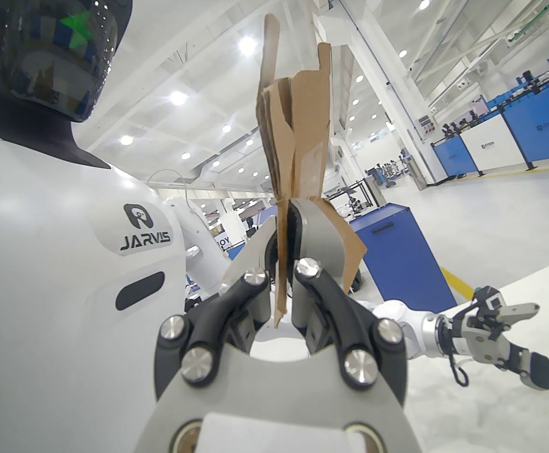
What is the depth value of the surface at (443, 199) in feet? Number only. 14.4
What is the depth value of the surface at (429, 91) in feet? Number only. 19.5
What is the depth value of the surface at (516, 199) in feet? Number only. 8.8
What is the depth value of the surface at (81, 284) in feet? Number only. 0.5
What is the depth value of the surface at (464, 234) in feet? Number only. 8.4
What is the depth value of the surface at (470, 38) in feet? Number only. 14.3
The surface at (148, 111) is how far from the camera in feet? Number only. 15.0
